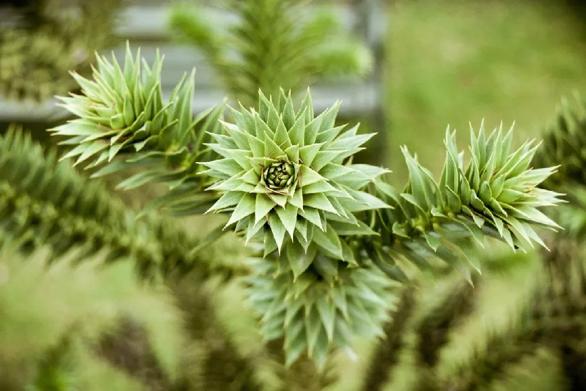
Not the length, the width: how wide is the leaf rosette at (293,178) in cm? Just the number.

8.7

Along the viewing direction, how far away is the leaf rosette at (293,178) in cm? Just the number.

31.5

